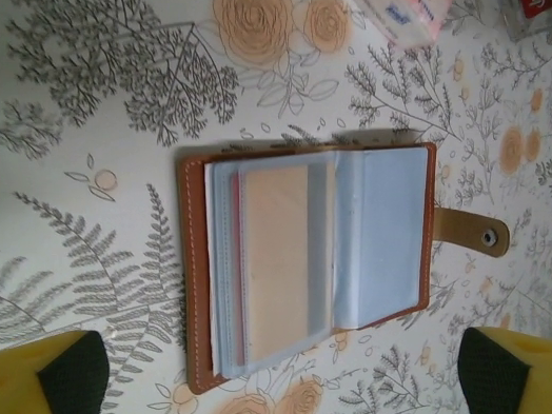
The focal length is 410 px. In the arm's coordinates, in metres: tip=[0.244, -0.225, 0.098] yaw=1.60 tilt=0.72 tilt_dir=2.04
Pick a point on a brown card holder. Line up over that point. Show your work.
Brown card holder: at (485, 234)
Where the gripper would land: (146, 260)
Error right in the picture ≈ 0.176 m
Error up in the picture ≈ -0.011 m (as if seen from straight overhead; perspective puts the point's pixel above the landing spot)
Picture right, in the arm's axes = (cos(yaw), sin(yaw)) = (cos(1.60), sin(1.60)) = (-0.029, 1.000)
Picture up, in the arm's axes = (-sin(yaw), cos(yaw)) = (-1.000, -0.029)
Move = error right * picture right + error up * picture up = 0.176 * (-0.029, 1.000) + (-0.011) * (-1.000, -0.029) = (0.006, 0.176) m
New position = tip + move = (0.244, -0.225) + (0.006, 0.176) = (0.250, -0.049) m
Distance to move = sqrt(0.006^2 + 0.176^2) = 0.176 m
Lined up before moving (within 0.02 m)? 0.176 >= 0.02, so no
